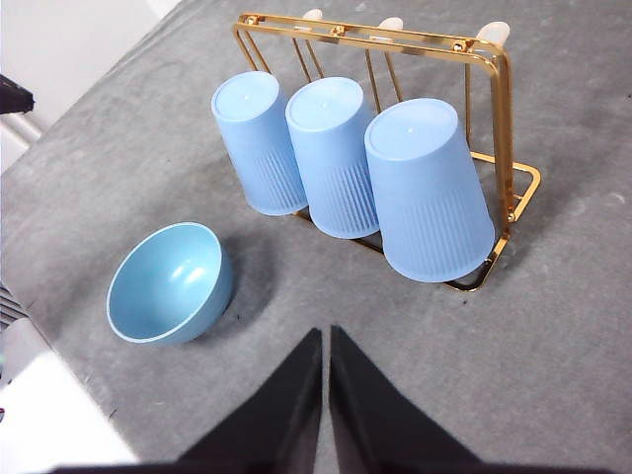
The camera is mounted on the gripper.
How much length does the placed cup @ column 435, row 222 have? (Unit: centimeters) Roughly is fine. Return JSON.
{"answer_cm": 12}
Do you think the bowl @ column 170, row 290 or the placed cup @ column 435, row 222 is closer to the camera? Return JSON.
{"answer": "placed cup"}
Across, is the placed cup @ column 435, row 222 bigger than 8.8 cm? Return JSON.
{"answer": false}
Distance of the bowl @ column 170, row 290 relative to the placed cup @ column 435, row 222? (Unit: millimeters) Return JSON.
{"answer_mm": 294}
